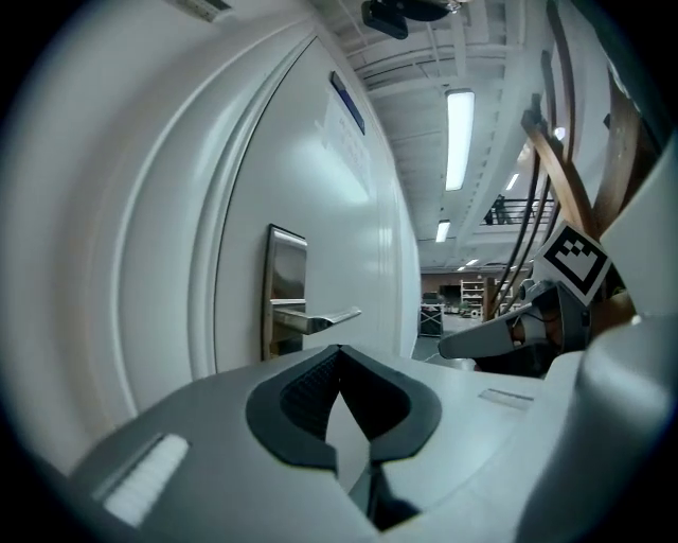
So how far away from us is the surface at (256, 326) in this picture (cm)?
17.6cm
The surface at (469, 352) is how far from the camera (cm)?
11.1cm
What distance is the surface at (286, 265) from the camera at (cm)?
21.3cm
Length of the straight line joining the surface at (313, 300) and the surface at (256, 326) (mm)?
110mm
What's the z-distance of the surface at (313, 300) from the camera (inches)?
10.6in
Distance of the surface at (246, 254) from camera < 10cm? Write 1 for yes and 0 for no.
0
